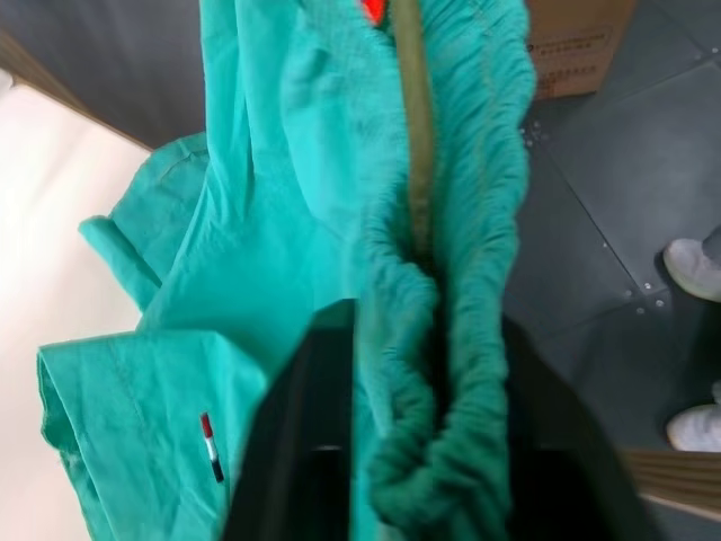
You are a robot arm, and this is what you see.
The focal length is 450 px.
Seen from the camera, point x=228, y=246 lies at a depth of 22.1 cm.
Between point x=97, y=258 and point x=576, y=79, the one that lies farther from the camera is point x=576, y=79.
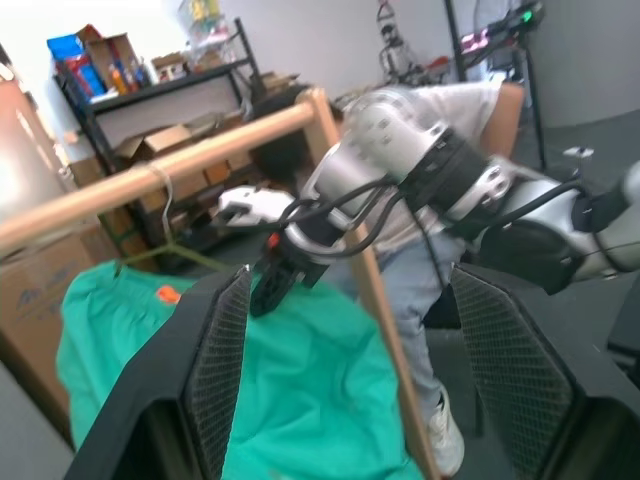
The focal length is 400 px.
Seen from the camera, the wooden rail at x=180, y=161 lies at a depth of 41.6 cm.
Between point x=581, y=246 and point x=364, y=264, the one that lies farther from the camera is point x=364, y=264.
